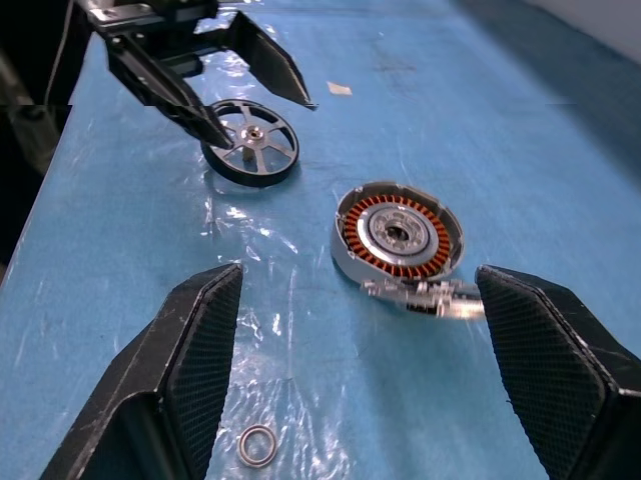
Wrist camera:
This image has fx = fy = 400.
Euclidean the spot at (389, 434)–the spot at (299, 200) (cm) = 19.6
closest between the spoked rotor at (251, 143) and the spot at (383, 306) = spot at (383, 306)
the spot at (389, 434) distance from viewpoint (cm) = 22.5
